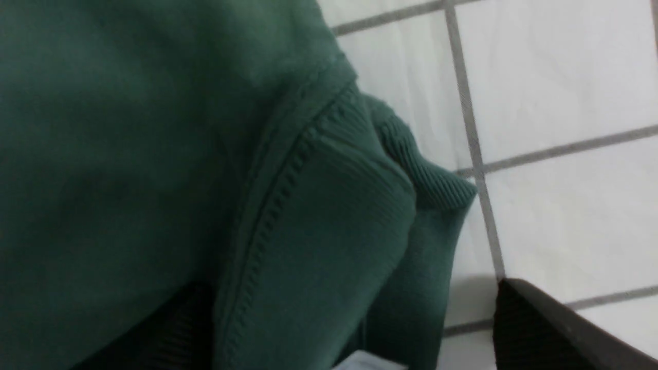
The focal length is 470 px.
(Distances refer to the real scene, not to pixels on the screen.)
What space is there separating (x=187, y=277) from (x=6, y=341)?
0.049 m

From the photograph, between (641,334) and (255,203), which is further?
(641,334)

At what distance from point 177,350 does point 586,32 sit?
0.378 feet

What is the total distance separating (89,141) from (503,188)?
9.9cm

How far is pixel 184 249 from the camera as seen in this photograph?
115 millimetres

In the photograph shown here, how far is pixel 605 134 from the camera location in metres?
0.113

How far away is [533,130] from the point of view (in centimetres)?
11.3

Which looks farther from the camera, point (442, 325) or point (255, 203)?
point (442, 325)

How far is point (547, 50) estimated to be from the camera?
0.361 feet

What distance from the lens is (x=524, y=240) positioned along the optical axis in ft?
0.383

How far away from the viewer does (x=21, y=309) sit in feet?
0.376

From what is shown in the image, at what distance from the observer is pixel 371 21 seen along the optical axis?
0.109m

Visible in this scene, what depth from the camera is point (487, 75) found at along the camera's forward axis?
0.111 m

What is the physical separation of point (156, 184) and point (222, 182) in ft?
0.053

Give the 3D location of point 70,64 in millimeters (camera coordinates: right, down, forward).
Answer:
(-61, -29, 107)

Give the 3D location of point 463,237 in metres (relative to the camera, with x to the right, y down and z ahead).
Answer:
(0.031, 0.011, 0.117)

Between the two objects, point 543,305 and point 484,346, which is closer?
point 543,305

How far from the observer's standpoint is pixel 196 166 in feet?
0.365

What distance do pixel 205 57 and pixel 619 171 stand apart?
4.00 inches

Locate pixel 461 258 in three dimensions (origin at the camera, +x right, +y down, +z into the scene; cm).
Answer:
(3.1, 1.6, 11.7)

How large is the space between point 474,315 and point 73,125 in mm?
107
